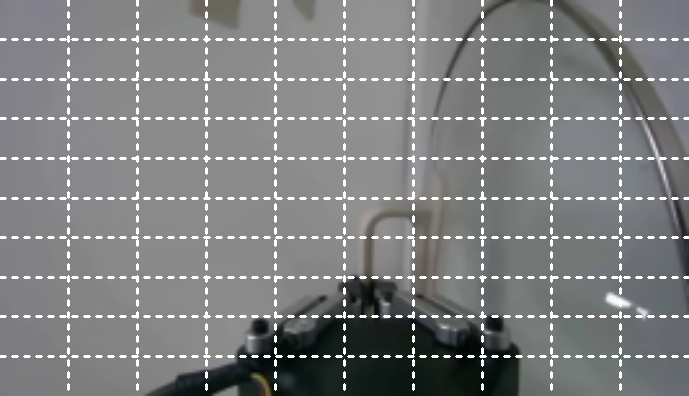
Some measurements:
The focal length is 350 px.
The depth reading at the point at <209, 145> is 0.573 metres.
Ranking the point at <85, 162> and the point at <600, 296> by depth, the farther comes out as the point at <85, 162>.
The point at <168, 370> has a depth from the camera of 0.685 metres.
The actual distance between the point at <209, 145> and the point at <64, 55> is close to 0.250 metres.
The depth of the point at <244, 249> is 0.620 metres.
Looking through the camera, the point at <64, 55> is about 0.536 metres away.
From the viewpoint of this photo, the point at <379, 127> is 0.568 metres away.
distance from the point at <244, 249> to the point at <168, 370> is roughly 0.307 metres
